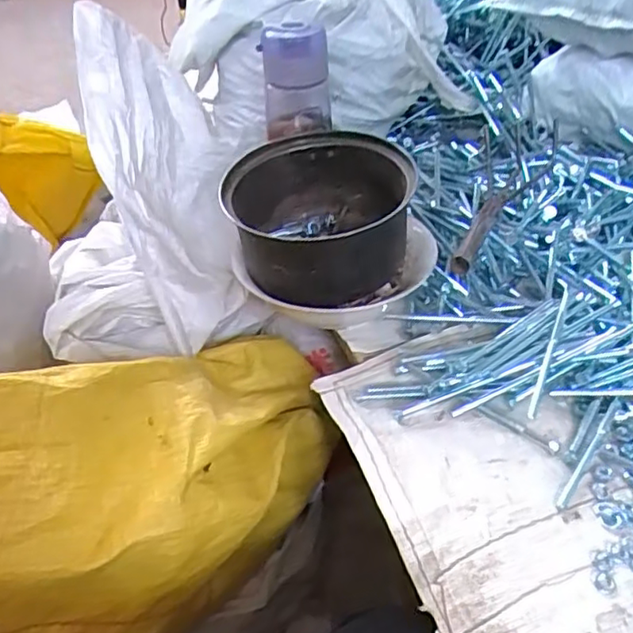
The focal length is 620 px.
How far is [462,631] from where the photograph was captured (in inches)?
15.12

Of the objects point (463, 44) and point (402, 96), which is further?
point (463, 44)

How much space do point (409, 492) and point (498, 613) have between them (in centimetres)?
9.6

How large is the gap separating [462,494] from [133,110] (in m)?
0.50

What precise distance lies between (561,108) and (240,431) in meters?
0.68

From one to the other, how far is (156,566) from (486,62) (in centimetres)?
100.4

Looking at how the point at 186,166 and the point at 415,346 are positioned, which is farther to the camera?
the point at 186,166

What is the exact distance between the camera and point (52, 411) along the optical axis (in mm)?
434

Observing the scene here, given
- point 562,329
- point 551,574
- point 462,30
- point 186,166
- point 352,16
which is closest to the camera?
point 551,574

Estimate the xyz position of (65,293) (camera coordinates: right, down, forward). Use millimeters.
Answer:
(-243, -23, 605)

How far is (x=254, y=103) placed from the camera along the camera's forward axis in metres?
0.80

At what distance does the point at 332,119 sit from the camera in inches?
30.62

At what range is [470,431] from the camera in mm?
490

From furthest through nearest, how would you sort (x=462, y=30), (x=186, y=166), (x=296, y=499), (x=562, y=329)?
(x=462, y=30)
(x=186, y=166)
(x=296, y=499)
(x=562, y=329)

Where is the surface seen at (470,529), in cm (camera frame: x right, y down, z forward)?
(10.3, 14.2, 41.7)

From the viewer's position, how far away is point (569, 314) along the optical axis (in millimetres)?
552

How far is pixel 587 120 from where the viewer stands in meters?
0.89

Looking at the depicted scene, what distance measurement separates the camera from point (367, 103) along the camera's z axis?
0.82 m

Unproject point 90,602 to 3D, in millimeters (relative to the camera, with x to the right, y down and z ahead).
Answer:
(-167, 210, 459)

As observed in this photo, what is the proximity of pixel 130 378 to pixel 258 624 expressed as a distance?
0.904ft

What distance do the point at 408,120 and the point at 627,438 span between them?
2.219 ft

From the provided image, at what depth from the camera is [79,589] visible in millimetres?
449

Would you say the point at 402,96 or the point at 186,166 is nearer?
the point at 186,166
